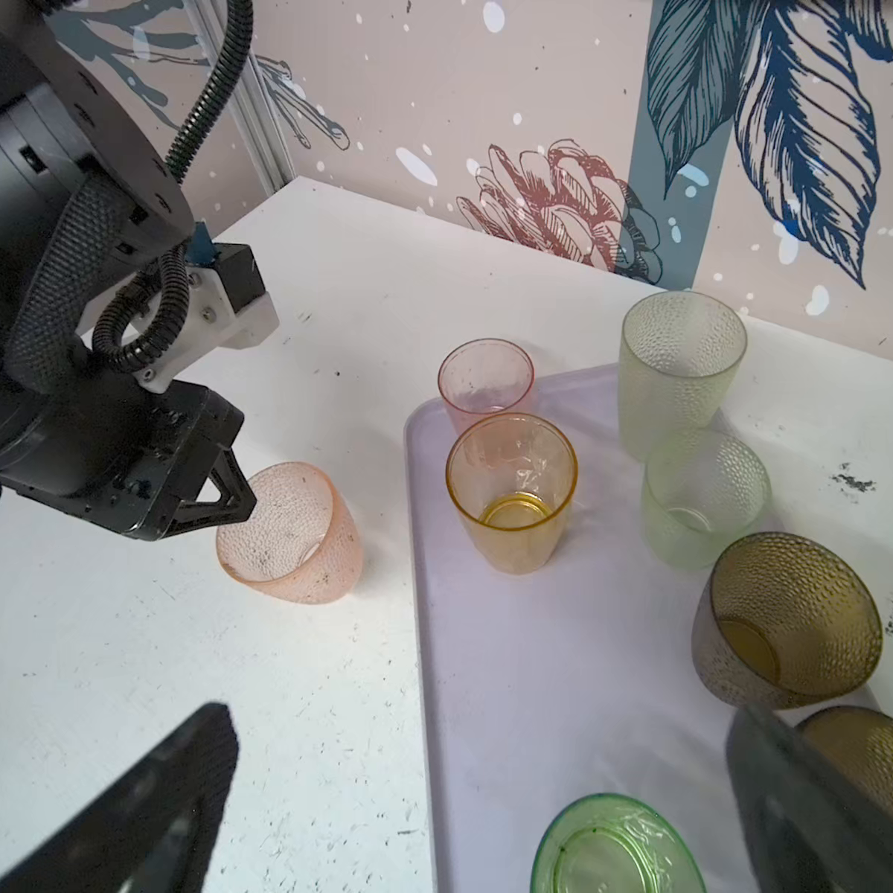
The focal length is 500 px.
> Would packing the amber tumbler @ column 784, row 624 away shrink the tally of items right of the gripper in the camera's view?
yes
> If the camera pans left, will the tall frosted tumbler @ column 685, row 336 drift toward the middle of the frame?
no
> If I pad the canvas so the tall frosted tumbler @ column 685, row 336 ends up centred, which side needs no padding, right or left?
left
